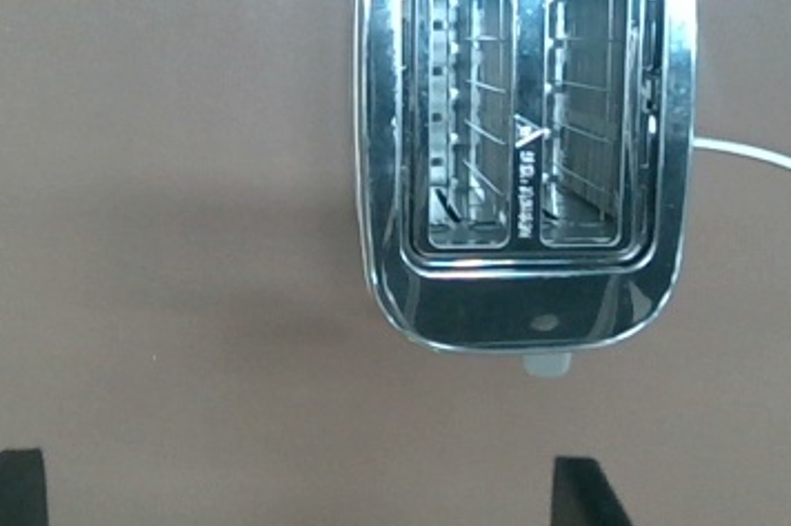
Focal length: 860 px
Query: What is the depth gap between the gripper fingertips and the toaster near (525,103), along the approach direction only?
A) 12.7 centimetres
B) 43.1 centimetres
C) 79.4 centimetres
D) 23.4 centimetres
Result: D
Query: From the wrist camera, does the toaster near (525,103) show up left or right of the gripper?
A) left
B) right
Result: B
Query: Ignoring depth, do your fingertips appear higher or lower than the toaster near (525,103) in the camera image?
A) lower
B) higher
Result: A
